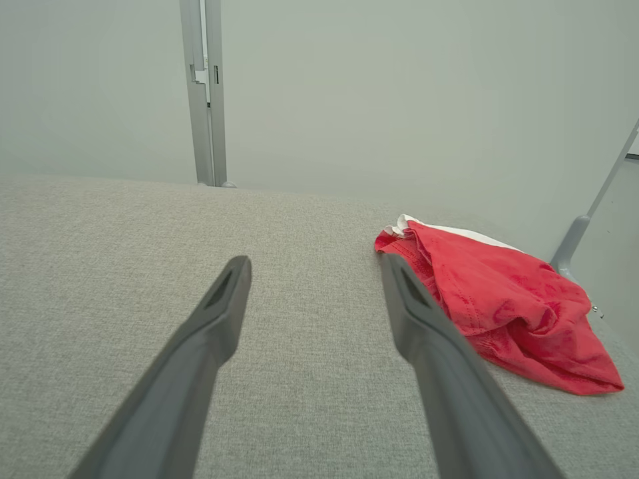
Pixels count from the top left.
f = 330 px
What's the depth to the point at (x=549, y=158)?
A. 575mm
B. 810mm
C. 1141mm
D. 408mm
B
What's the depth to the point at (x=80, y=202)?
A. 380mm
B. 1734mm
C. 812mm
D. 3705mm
A
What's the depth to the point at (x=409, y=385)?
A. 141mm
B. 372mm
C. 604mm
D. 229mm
D
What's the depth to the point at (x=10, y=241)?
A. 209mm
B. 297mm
B
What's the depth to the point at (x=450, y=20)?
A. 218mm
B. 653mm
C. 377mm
B
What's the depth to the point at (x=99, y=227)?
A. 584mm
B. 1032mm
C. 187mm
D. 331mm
D
